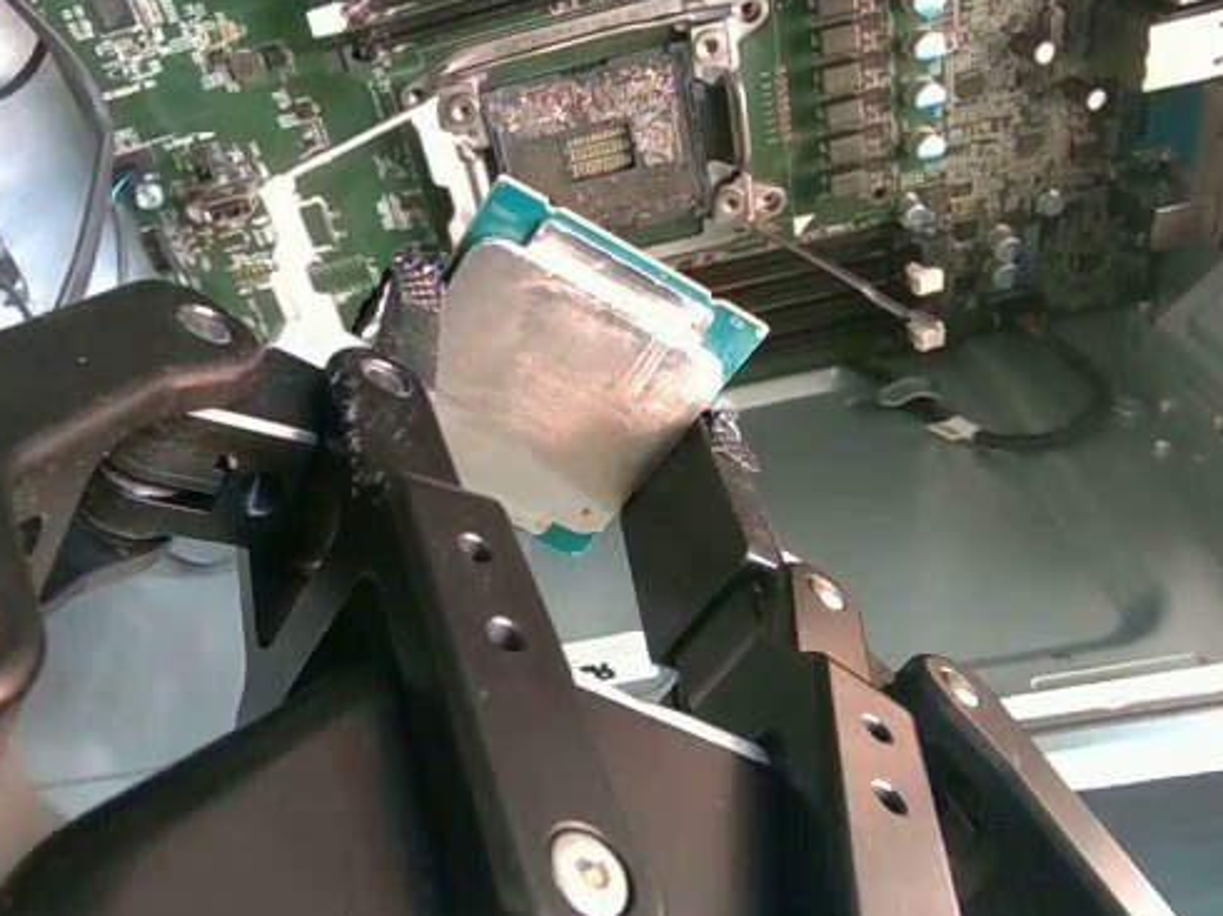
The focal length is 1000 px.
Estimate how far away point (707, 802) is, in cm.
8.0
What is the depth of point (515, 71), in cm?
27.5
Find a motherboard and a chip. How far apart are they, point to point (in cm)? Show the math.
Motherboard: pixel (899, 63), depth ≈ 27.3 cm
Chip: pixel (111, 13), depth ≈ 27.0 cm
Offset in the image plane ≈ 21.8 cm
Depth offset = 27.3 − 27.0 = 0.3 cm
Straight-line distance = √(offset in the image plane² + depth offset²) = √(21.8² + 0.3²) = 21.8 cm
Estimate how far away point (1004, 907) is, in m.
0.092
